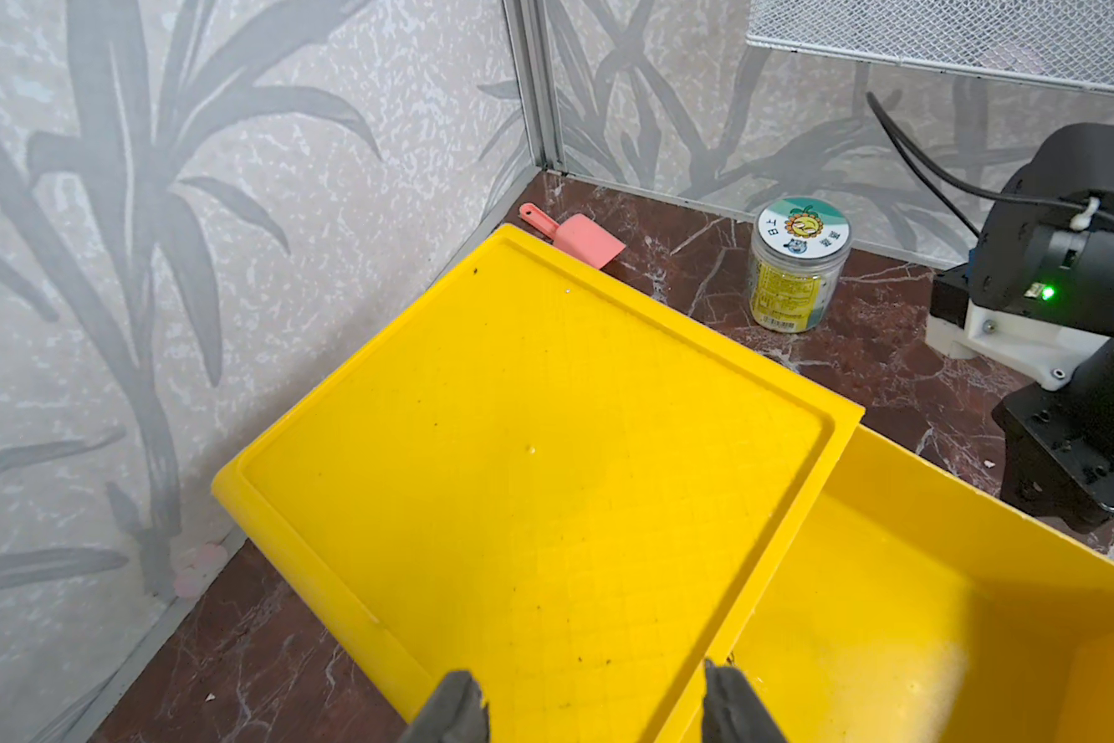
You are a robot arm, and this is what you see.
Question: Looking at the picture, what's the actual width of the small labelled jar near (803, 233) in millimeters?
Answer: 77

